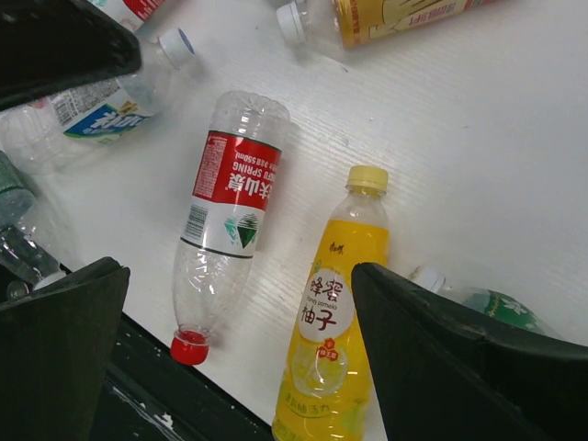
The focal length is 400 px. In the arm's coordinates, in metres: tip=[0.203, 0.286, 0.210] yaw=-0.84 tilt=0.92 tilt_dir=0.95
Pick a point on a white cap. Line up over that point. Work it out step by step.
White cap: at (175, 45)
Spot straight below the gripper: (307, 244)
Error right in the image: about -0.105 m
Error up in the image: about 0.168 m
Image right, in the arm's axes = (cos(yaw), sin(yaw)) = (cos(-0.84), sin(-0.84)) = (0.667, -0.745)
Image up, in the arm's axes = (-sin(yaw), cos(yaw)) = (0.745, 0.667)
Move = error right * image right + error up * image up = -0.105 * (0.667, -0.745) + 0.168 * (0.745, 0.667) = (0.055, 0.190) m
New position = tip + move = (0.203, 0.286) + (0.055, 0.190) = (0.258, 0.476) m
Distance to move = sqrt(0.055^2 + 0.190^2) = 0.198 m
Lined up before the move (within 0.02 m)? 0.198 >= 0.02, so no
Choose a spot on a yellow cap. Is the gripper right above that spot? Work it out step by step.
Yellow cap: at (367, 176)
Spot straight below the gripper: (307, 244)
Error right in the image: about 0.050 m
Error up in the image: about 0.053 m
Image right, in the arm's axes = (cos(yaw), sin(yaw)) = (cos(-0.84), sin(-0.84)) = (0.667, -0.745)
Image up, in the arm's axes = (-sin(yaw), cos(yaw)) = (0.745, 0.667)
Move = error right * image right + error up * image up = 0.050 * (0.667, -0.745) + 0.053 * (0.745, 0.667) = (0.073, -0.002) m
New position = tip + move = (0.203, 0.286) + (0.073, -0.002) = (0.276, 0.284) m
Distance to move = sqrt(0.073^2 + (-0.002)^2) = 0.073 m
Lined up (within 0.02 m)? 0.073 >= 0.02, so no
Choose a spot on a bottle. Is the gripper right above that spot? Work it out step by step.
Bottle: at (251, 118)
Spot straight below the gripper: (307, 244)
Error right in the image: about -0.034 m
Error up in the image: about 0.097 m
Image right, in the arm's axes = (cos(yaw), sin(yaw)) = (cos(-0.84), sin(-0.84)) = (0.667, -0.745)
Image up, in the arm's axes = (-sin(yaw), cos(yaw)) = (0.745, 0.667)
Move = error right * image right + error up * image up = -0.034 * (0.667, -0.745) + 0.097 * (0.745, 0.667) = (0.050, 0.090) m
New position = tip + move = (0.203, 0.286) + (0.050, 0.090) = (0.253, 0.376) m
Distance to move = sqrt(0.050^2 + 0.090^2) = 0.103 m
Lined up (within 0.02 m)? 0.103 >= 0.02, so no
